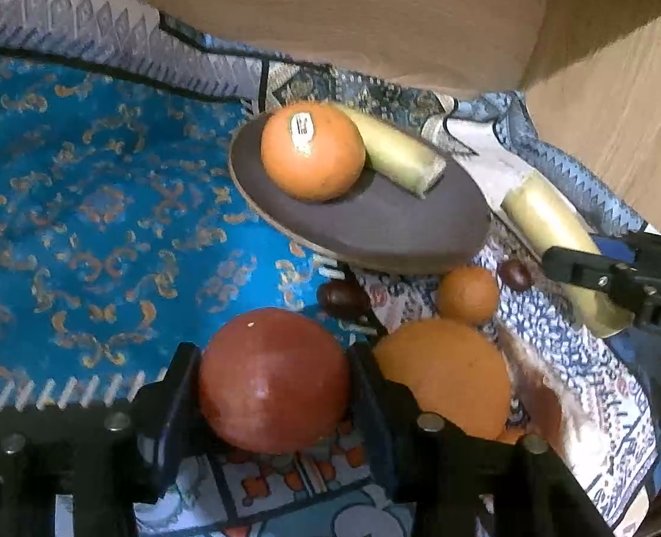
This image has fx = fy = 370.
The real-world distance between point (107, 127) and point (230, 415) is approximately 21.2 cm.
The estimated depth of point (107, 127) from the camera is 20.2 cm.
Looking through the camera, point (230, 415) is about 9.4 cm away.
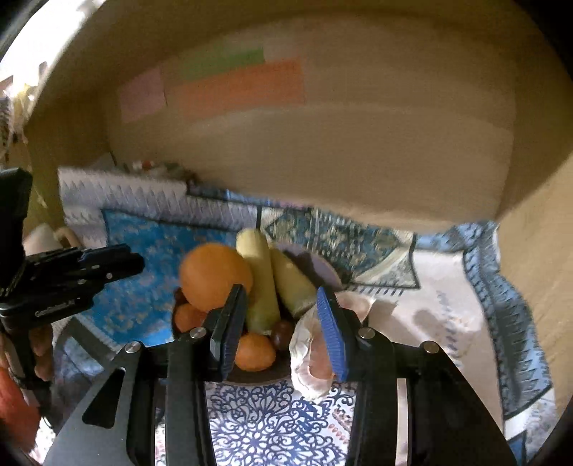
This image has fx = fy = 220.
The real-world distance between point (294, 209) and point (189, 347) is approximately 28.3 cm.
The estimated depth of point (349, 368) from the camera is 6.2 cm.
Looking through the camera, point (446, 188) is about 24.1 cm away.
